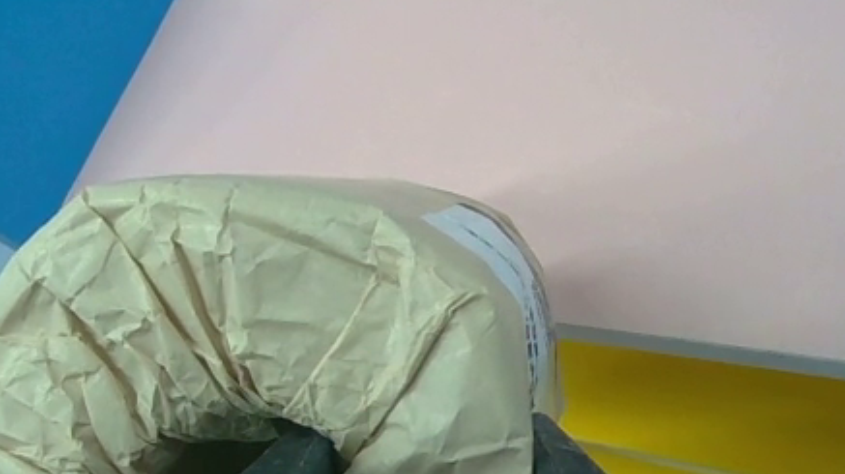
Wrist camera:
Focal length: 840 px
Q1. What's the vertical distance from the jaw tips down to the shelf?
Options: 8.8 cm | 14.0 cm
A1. 8.8 cm

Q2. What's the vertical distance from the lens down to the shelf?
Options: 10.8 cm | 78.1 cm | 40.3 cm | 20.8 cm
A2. 20.8 cm

